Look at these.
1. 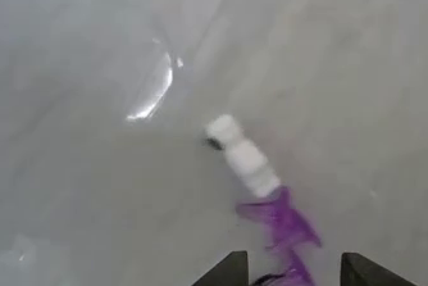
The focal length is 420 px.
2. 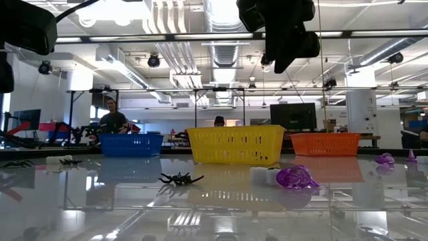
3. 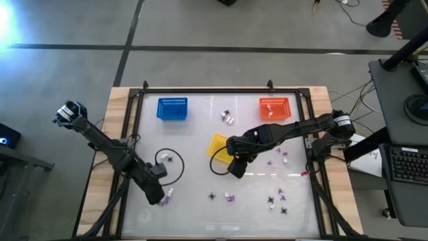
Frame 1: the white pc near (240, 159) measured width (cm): 1.3
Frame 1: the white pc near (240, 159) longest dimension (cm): 3.7
